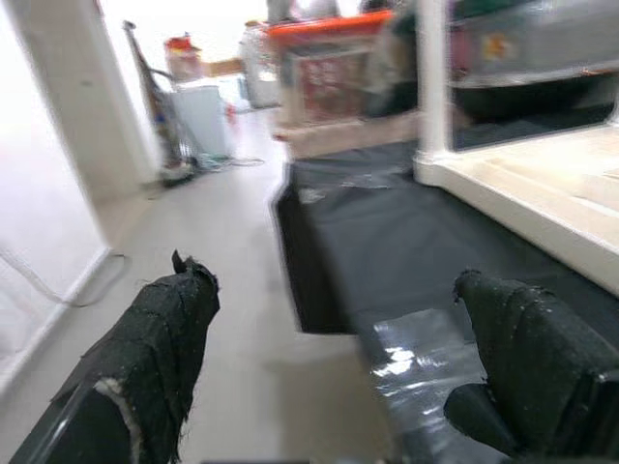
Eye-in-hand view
What's the 3D distance the spot at (357, 319) to the spot at (346, 96)? (in centimeters) Tell me briefly.
97.3 centimeters or so.
For this image, determine the depth of the spot at (383, 267). (in centimeters) Tell me briefly.
42.1 centimeters, roughly.
Say how much deeper the spot at (295, 86) sits than the spot at (539, 438). (in centimeters) Tell me briefly.
I'd say 109.9 centimeters.
depth from camera for the spot at (378, 306)
(in centimeters) Tell me briefly.
The spot at (378, 306) sits about 36.0 centimeters away.
The spot at (357, 319) closer than 15 centimeters to the lens? Reply YES or NO.
NO
depth of the spot at (515, 369)
(in centimeters) Tell me briefly.
It's 7.9 centimeters away.
How far back from the lens is the spot at (346, 96)? (in centimeters) Tell me briefly.
Maybe 118.9 centimeters.
